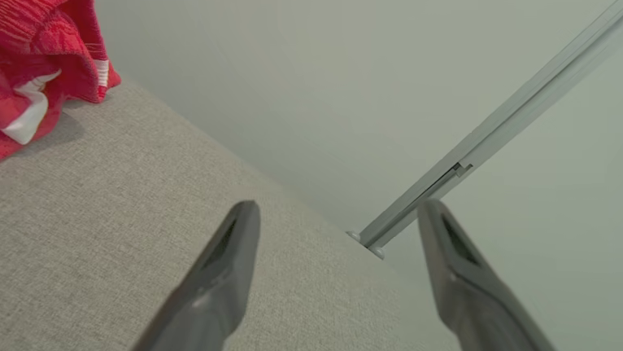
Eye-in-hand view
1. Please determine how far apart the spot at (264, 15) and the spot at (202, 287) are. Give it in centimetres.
It's about 61.5 centimetres.
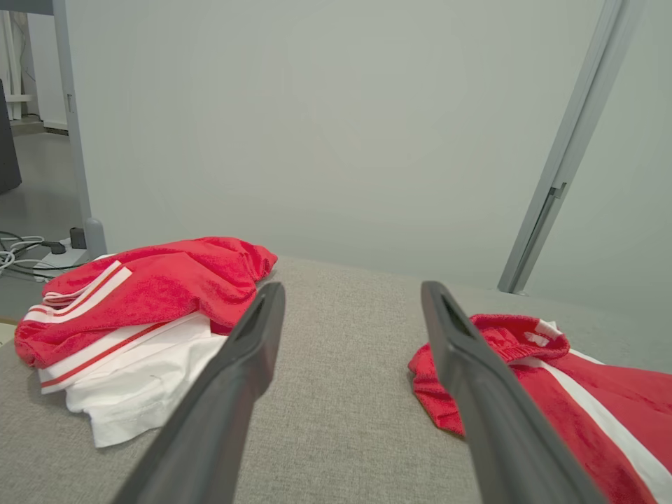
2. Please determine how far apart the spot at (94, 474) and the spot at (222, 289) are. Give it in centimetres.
It's about 15.8 centimetres.
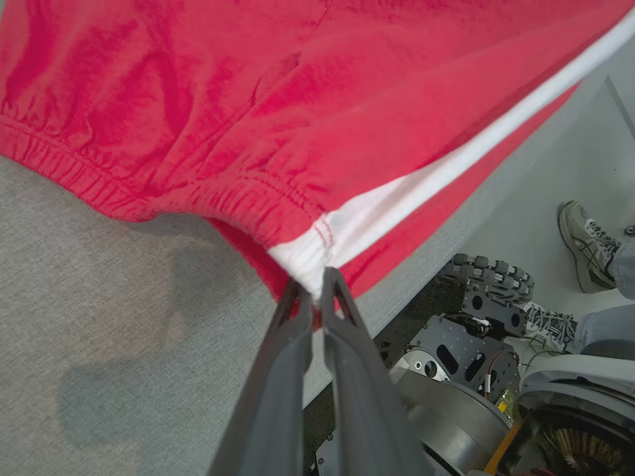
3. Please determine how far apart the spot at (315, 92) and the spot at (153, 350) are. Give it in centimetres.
It's about 17.1 centimetres.
